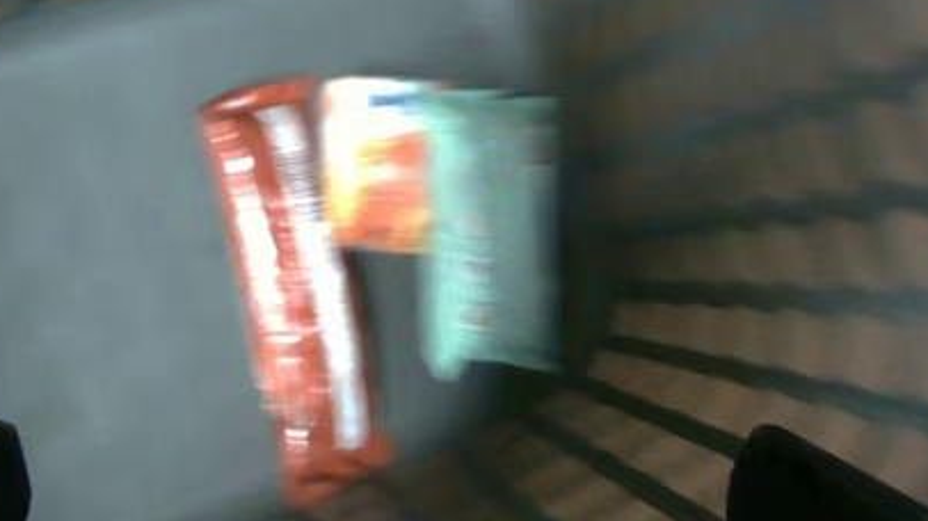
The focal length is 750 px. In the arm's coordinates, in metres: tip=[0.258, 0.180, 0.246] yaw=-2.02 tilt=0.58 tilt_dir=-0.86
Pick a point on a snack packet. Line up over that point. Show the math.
Snack packet: pixel (309, 341)
Where the gripper would land: (232, 319)
Error right in the picture ≈ 0.032 m
Error up in the picture ≈ -0.009 m
Picture right, in the arm's axes = (cos(yaw), sin(yaw)) = (cos(-2.02), sin(-2.02)) = (-0.434, -0.901)
Picture up, in the arm's axes = (-sin(yaw), cos(yaw)) = (0.901, -0.434)
Move = error right × picture right + error up × picture up = 0.032 × (-0.434, -0.901) + (-0.009) × (0.901, -0.434) = (-0.022, -0.025) m
New position = tip + move = (0.258, 0.180) + (-0.022, -0.025) = (0.236, 0.155) m
Distance to move = √((-0.022)² + (-0.025)²) = 0.033 m
Already lined up (within 0.02 m)? 0.033 ≥ 0.02, so no
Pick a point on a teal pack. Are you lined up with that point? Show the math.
Teal pack: pixel (492, 131)
Where the gripper would land: (232, 319)
Error right in the picture ≈ 0.107 m
Error up in the picture ≈ 0.082 m
Picture right, in the arm's axes = (cos(yaw), sin(yaw)) = (cos(-2.02), sin(-2.02)) = (-0.434, -0.901)
Picture up, in the arm's axes = (-sin(yaw), cos(yaw)) = (0.901, -0.434)
Move = error right × picture right + error up × picture up = 0.107 × (-0.434, -0.901) + 0.082 × (0.901, -0.434) = (0.027, -0.132) m
New position = tip + move = (0.258, 0.180) + (0.027, -0.132) = (0.285, 0.048) m
Distance to move = √(0.027² + (-0.132)²) = 0.135 m
Lined up (within 0.02 m)? 0.135 ≥ 0.02, so no
